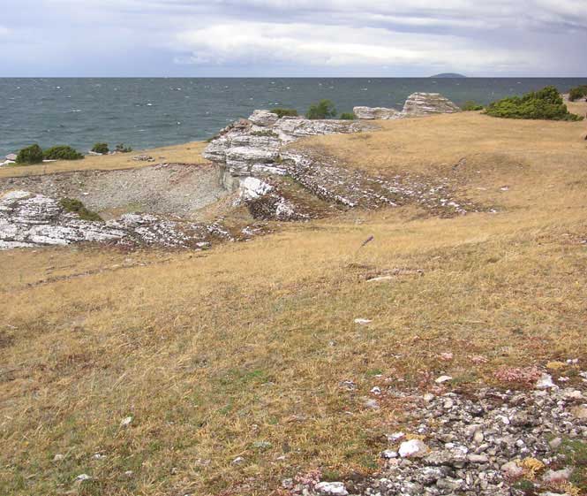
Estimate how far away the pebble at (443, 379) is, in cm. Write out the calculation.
Endpoints: (435, 382), (450, 376)
Real span ≈ 32.7 cm
Span in pixels = sqrt((450 - 435)^2 + (382 - 376)^2) = 16 px
Focal length ≈ 500 px
Depth = focal length * real span / span in pixels = 500 * 32.7 / 16 = 1021.9 cm
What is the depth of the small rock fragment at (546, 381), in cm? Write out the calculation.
Endpoints: (535, 384), (555, 384)
Real span ≈ 37.0 cm
Span in pixels = 555 - 535 = 20 px
Depth = focal length * real span / span in pixels = 500 * 37.0 / 20 = 925.0 cm
